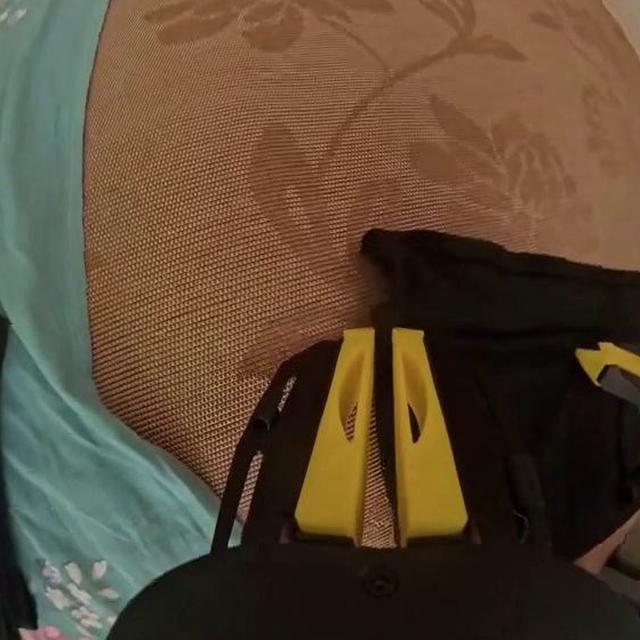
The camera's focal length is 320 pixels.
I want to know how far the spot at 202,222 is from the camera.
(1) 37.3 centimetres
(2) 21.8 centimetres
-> 2
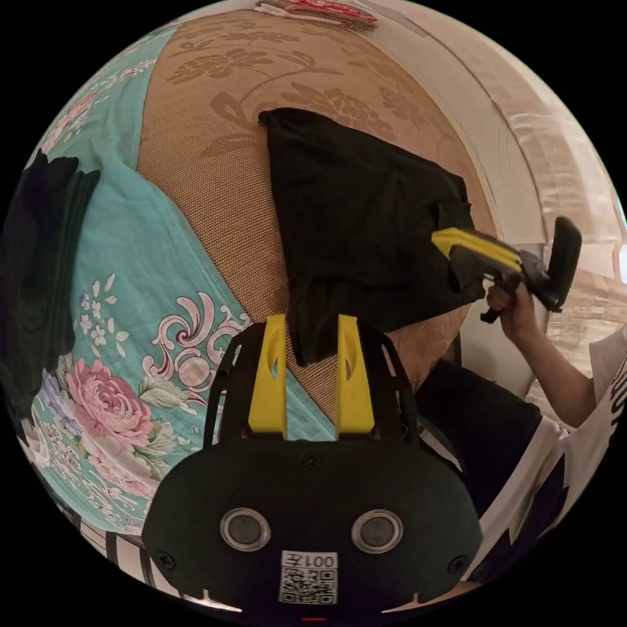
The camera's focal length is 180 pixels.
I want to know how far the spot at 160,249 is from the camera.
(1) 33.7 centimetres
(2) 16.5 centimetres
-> 2
